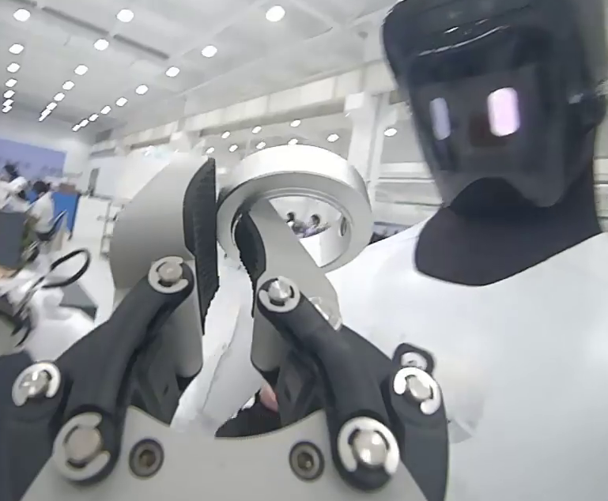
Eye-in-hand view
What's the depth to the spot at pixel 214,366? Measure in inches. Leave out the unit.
23.0
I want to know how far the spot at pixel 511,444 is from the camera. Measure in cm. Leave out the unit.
26.3
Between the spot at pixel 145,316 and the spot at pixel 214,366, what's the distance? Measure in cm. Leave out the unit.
54.3
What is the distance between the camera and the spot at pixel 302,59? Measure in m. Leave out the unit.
5.845
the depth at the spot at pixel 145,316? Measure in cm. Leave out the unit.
7.7
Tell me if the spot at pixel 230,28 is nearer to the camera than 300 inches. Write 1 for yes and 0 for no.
1
